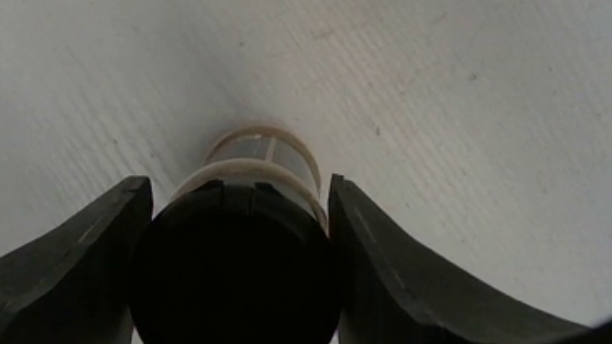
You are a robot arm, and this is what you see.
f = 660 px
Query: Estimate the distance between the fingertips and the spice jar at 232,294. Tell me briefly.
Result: Close to 2.8 centimeters.
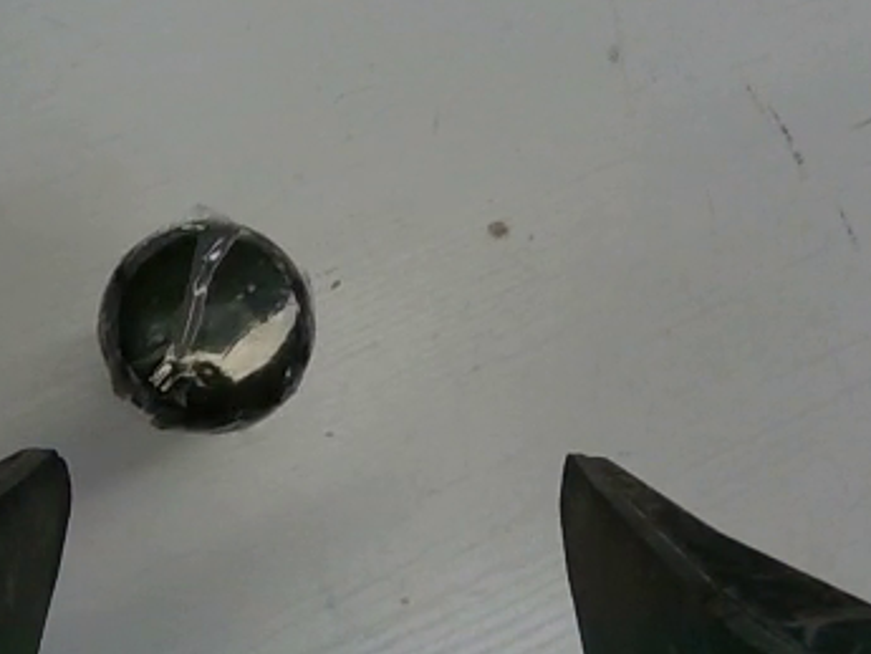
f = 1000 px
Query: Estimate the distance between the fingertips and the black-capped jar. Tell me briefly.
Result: Close to 4.9 centimeters.
